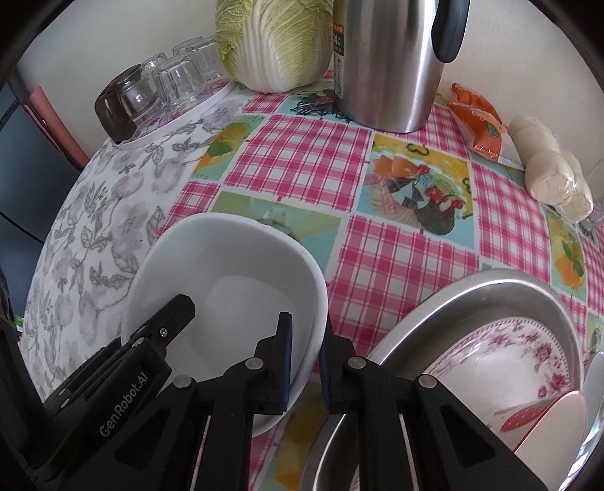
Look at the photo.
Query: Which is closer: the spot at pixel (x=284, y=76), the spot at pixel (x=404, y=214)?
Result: The spot at pixel (x=404, y=214)
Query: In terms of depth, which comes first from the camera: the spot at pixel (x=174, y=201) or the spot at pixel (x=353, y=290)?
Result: The spot at pixel (x=353, y=290)
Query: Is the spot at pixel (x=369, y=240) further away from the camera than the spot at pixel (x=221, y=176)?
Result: No
